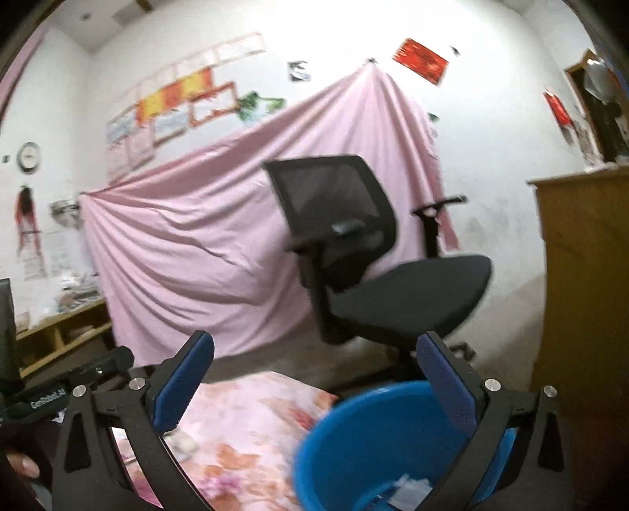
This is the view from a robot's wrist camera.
depth reading for the blue bin at (x=354, y=444): 11.4 inches
depth reading for the point at (x=313, y=429): 10.9 inches
depth reading for the point at (x=361, y=296): 25.8 inches
depth reading for the point at (x=334, y=220): 30.5 inches
